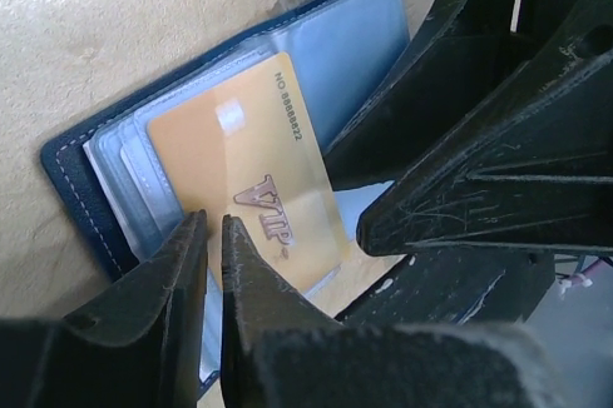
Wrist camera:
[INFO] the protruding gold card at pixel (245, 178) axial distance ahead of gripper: 1.6 cm.
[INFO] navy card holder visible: True.
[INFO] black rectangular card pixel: No black rectangular card in this image.
